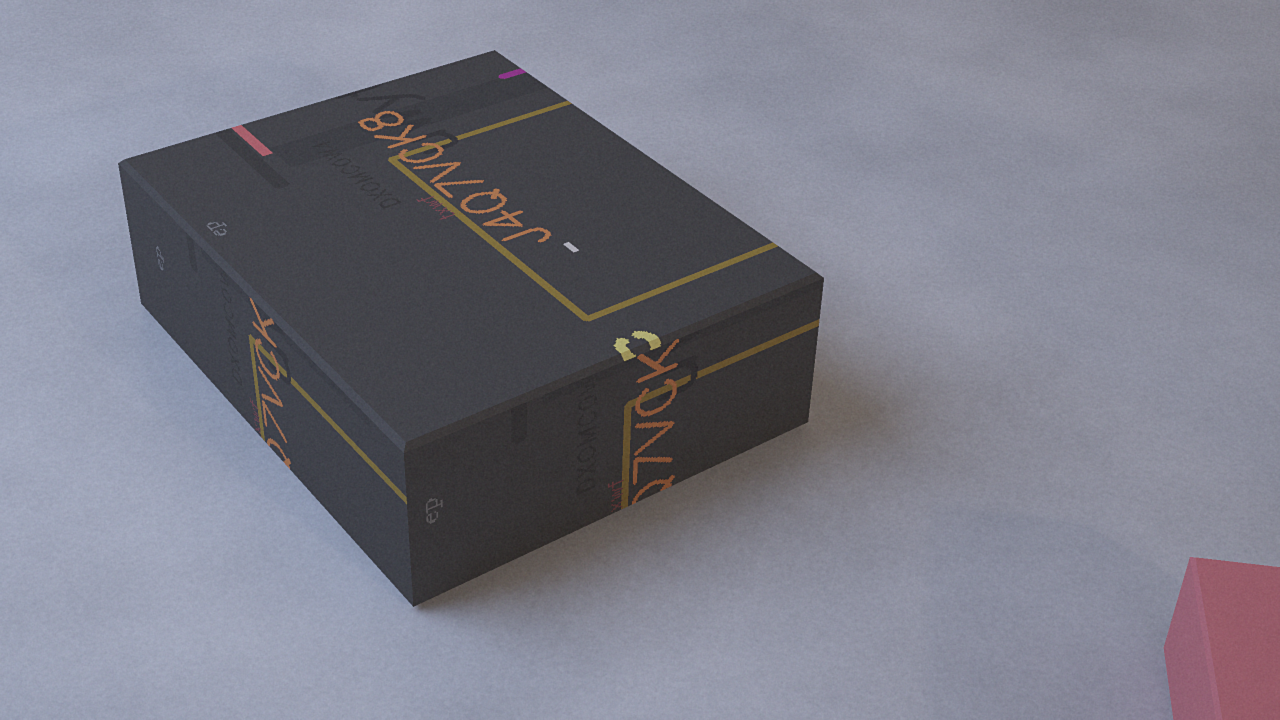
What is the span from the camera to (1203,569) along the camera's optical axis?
215 mm

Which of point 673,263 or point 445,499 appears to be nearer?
point 445,499

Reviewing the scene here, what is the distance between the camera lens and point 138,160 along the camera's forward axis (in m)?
0.265

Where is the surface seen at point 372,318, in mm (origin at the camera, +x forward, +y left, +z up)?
(234, 35, 5)

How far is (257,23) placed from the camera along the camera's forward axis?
365mm

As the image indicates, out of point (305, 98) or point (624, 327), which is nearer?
point (624, 327)

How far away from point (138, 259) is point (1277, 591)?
0.172 meters

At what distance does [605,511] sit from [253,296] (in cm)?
5.6

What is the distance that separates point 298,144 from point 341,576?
73mm

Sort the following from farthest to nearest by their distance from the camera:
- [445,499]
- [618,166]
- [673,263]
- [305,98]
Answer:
[305,98], [618,166], [673,263], [445,499]

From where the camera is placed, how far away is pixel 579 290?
241 mm

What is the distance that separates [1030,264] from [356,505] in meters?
0.128

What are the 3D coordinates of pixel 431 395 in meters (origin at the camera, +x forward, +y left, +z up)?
(0.221, 0.026, -0.004)

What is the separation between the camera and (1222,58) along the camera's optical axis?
36.6 centimetres

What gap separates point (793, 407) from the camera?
0.846 feet

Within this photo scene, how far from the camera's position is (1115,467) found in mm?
257

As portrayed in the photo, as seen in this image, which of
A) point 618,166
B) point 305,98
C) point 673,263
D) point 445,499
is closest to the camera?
point 445,499

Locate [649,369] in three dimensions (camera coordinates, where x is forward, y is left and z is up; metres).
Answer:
(0.234, -0.001, -0.001)

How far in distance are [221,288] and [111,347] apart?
3.6cm

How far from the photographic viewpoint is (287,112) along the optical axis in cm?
27.9

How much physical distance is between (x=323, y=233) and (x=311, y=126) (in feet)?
0.103

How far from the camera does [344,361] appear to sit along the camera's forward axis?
22.6cm
